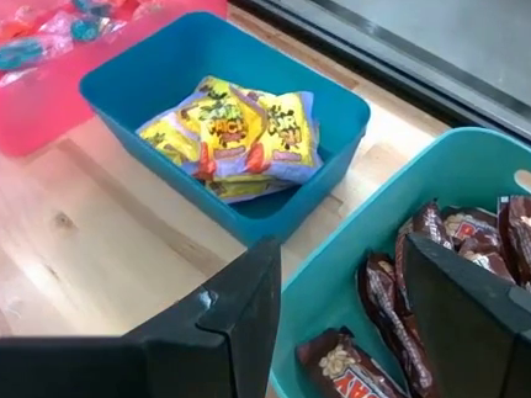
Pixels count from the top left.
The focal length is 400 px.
Rotate the picture 90 degrees clockwise: which edge, bottom or top, is the pink plastic bin near (19, 115) now closer to?
A) bottom
B) top
Answer: B
Should someone behind the camera, looking the same way, grab the blue plastic bin near (139, 84) with their left or right hand if they want to reach across their body?
A) right
B) left
Answer: A
